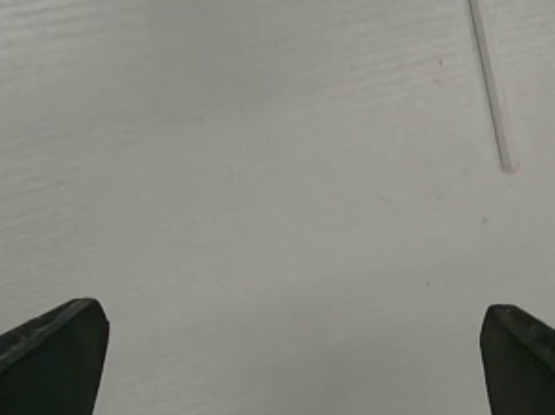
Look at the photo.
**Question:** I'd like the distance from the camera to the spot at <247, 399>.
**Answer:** It's 31.6cm away.

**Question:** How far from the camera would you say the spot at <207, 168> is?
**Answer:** Its depth is about 30.5cm.

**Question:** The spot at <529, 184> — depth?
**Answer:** It's 33.7cm away.

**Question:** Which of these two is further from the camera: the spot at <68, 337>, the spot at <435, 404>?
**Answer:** The spot at <435, 404>, it's more distant.

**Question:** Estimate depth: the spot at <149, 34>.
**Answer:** I'd say 29.7cm.

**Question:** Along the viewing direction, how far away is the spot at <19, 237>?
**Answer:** The camera is 29.2cm from the spot at <19, 237>.

